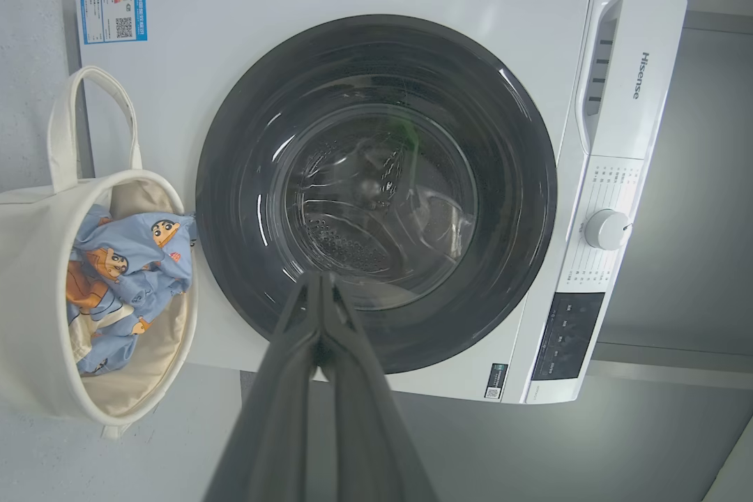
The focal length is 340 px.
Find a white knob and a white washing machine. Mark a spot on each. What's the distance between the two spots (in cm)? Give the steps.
White knob: pixel (608, 227), depth ≈ 52.7 cm
White washing machine: pixel (401, 143), depth ≈ 52.8 cm
Offset in the image plane ≈ 35.2 cm
Depth offset = 52.8 - 52.7 = 0.1 cm
Total distance = √(offset in the image plane² + depth offset²) = √(35.2² + 0.1²) = 35.2 cm
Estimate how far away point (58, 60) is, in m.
0.522
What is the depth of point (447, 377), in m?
0.609
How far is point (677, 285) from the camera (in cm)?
115.7
